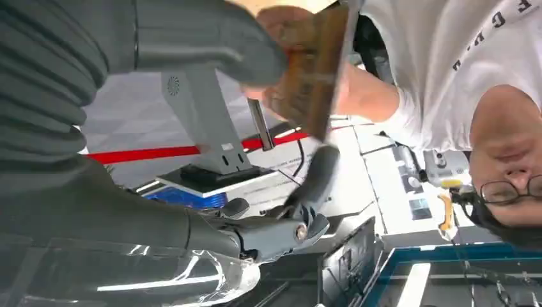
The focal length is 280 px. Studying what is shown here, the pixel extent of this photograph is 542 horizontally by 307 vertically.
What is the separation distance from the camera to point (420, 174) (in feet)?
6.34

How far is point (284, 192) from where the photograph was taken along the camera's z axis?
20.728 feet

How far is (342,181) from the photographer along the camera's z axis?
5.65 meters
